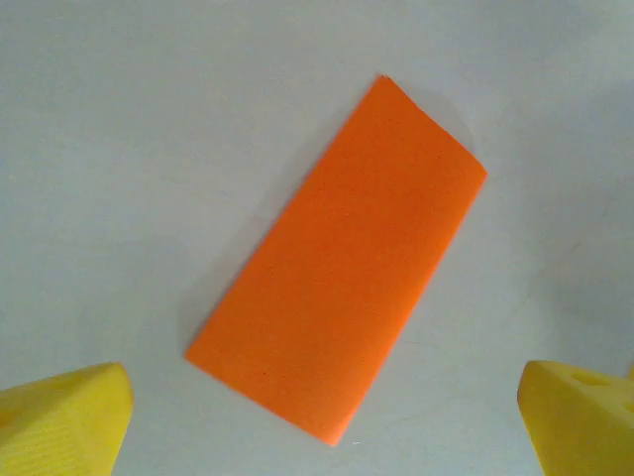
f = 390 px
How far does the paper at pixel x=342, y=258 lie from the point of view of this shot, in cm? 22.1 centimetres
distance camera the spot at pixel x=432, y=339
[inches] 9.6 inches
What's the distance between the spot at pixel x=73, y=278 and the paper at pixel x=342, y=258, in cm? 13.2 centimetres
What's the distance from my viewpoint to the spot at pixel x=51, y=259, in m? 0.168 metres
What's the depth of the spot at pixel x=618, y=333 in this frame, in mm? 315 millimetres
